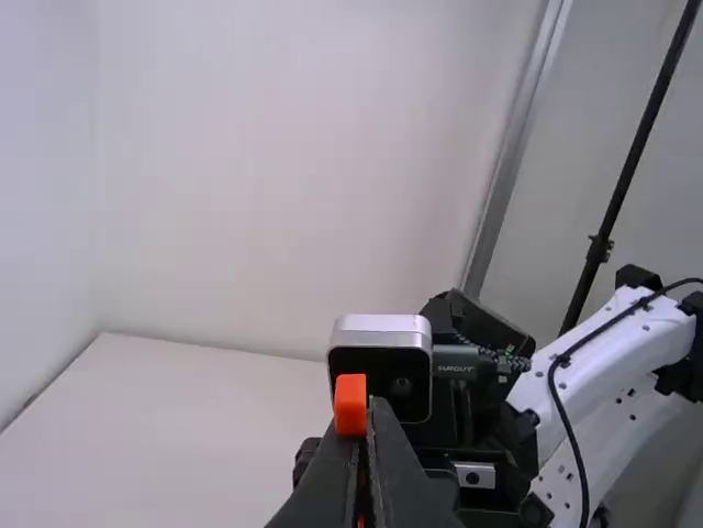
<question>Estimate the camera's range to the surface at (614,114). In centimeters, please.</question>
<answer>About 84.1 centimeters from the camera.</answer>
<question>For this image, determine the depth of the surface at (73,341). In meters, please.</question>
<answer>0.850 meters from the camera.</answer>
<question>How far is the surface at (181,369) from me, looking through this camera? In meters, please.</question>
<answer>Around 0.881 meters.</answer>
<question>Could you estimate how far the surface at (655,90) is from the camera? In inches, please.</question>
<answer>The depth is 23.0 inches.</answer>
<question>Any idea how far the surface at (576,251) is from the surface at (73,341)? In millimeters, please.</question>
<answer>Just about 1067 millimeters.</answer>
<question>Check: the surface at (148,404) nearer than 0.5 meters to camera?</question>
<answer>nope</answer>
